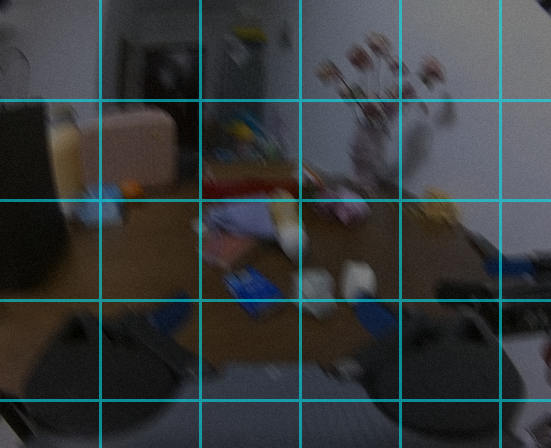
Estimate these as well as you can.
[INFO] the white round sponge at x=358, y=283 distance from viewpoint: 355 mm
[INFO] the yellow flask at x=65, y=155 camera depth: 576 mm
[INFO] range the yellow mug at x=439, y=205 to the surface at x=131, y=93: 4425 mm
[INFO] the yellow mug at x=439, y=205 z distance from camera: 703 mm
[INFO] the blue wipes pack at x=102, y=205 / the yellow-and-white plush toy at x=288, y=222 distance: 442 mm
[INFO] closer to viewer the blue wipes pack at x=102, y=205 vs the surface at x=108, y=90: the blue wipes pack at x=102, y=205
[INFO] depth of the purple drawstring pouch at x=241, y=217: 470 mm
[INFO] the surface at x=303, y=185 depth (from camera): 684 mm
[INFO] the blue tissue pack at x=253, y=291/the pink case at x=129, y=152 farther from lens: the pink case
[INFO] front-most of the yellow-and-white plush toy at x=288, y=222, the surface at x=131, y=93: the yellow-and-white plush toy at x=288, y=222
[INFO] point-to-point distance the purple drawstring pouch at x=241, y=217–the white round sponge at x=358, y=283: 237 mm
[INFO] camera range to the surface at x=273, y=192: 678 mm
